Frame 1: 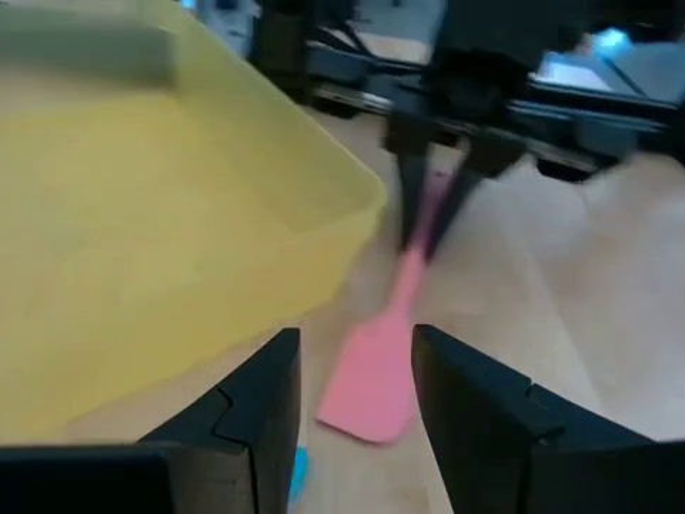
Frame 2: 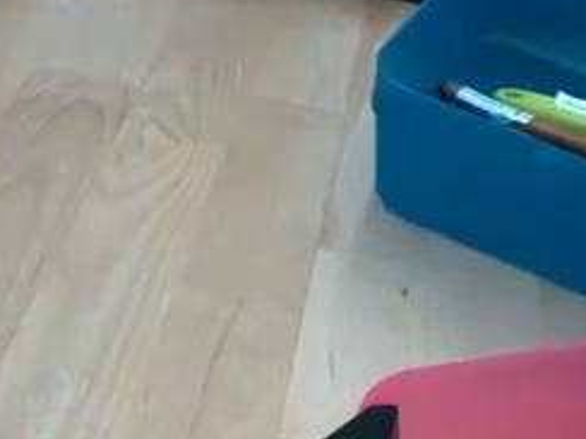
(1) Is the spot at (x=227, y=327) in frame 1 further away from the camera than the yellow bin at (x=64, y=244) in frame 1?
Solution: No
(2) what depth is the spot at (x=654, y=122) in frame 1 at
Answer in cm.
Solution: Roughly 42.6 cm
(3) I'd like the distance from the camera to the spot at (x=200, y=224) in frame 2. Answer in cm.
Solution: Roughly 32.5 cm
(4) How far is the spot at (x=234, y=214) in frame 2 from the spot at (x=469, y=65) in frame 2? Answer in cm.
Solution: Roughly 16.5 cm
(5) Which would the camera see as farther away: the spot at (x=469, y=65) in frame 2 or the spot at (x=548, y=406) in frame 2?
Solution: The spot at (x=469, y=65) in frame 2
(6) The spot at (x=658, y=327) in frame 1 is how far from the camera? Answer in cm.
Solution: Roughly 26.9 cm
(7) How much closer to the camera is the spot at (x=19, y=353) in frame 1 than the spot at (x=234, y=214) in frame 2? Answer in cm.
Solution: 19.7 cm
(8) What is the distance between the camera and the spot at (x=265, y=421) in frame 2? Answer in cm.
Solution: Roughly 26.1 cm
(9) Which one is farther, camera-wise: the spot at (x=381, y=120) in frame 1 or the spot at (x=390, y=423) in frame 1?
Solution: The spot at (x=381, y=120) in frame 1
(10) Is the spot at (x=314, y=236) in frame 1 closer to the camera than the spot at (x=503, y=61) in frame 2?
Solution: Yes
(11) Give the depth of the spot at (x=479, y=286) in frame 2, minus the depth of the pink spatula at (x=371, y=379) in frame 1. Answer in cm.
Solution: 10.0 cm
